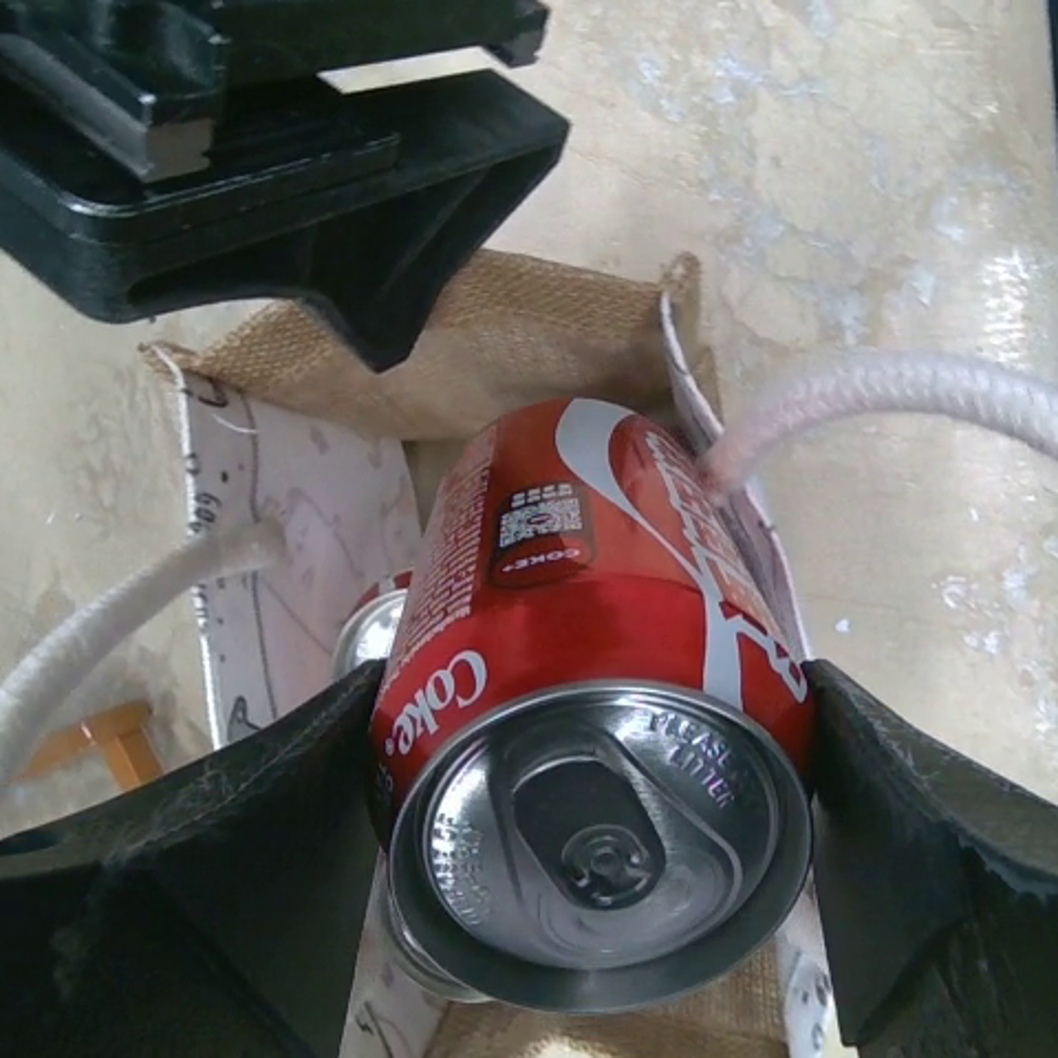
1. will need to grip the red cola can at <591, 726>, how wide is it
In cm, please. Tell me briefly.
The width across the red cola can at <591, 726> works out to 5.9 centimetres.
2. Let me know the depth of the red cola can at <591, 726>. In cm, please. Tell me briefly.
The distance between the lens and the red cola can at <591, 726> is 10.2 centimetres.
